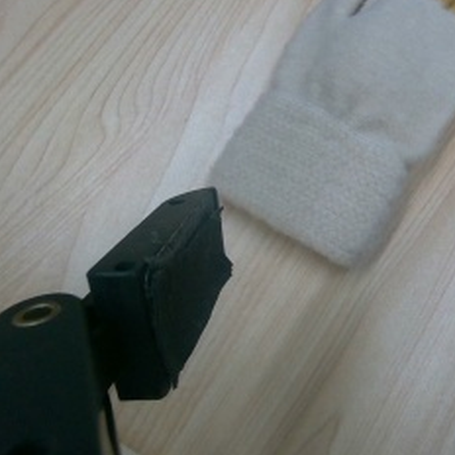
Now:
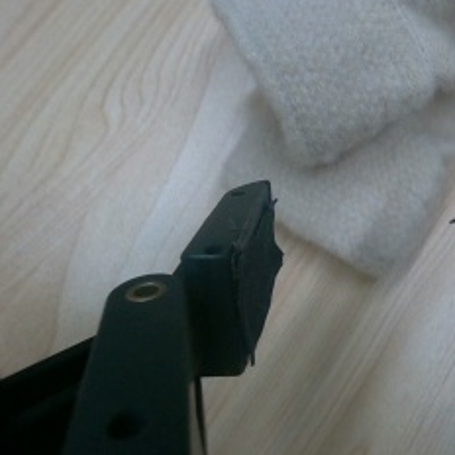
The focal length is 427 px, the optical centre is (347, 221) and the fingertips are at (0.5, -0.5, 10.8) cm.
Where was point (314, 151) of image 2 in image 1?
[291, 157]
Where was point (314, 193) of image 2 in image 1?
[292, 193]
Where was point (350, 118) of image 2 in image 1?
[320, 129]
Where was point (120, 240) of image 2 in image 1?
[117, 236]
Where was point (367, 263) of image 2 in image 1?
[339, 255]
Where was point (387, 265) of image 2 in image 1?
[356, 257]
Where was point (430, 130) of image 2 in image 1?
[394, 139]
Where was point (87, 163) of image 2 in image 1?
[86, 168]
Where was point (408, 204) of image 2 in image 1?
[375, 203]
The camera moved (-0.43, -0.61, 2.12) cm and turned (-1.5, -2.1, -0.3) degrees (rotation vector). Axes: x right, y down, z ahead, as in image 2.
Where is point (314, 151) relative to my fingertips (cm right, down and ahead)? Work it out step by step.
Match in image 1: (291, 157)
Lens distortion: small
With the camera's turn undone = (291, 157) rotated by (1.5, 2.1, 0.3) degrees = (307, 146)
Disparity in x = 307 − 314 = -7 px, too small to triangulate
Depth by eye ≈ 15.3 cm
Right of the camera = (x − centre x) × depth / focal length = (314 − 347) × 15.3 / 427 = -1.2 cm
Down from the camera = (y − centre y) × depth / focal length = (151 − 221) × 15.3 / 427 = -2.5 cm
From the fingertips = (right, down, depth) − fingertips = (-1.2, -2.5, 15.3) − (0.5, -0.5, 10.8) = (-1.7, -2.0, 4.5) cm
Between the fingers? no
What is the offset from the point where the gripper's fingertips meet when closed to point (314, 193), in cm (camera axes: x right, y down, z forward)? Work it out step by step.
Match in image 1: (292, 193)
Lens distortion: small
With the camera's turn undone = (292, 193) rotated by (1.5, 2.1, 0.3) degrees = (308, 182)
Disparity in y = 182 − 193 = -11 px
Pixels from centre = 182 − 221 = -39 px
Depth = (focal length × move down − pixels from centre × move ahead) / disparity = (427 × (-0.61) − (-39) × 2.12) / (-11) = (-260.47 − (-82.68)) / (-11) = -177.79 / (-11) = 16.2 cm
Right of the camera = (x − centre x) × depth / focal length = (314 − 347) × 16.2 / 427 = -1.3 cm
Down from the camera = (y − centre y) × depth / focal length = (193 − 221) × 16.2 / 427 = -1.1 cm
From the fingertips = (right, down, depth) − fingertips = (-1.3, -1.1, 16.2) − (0.5, -0.5, 10.8) = (-1.8, -0.6, 5.4) cm
Between the fingers? no
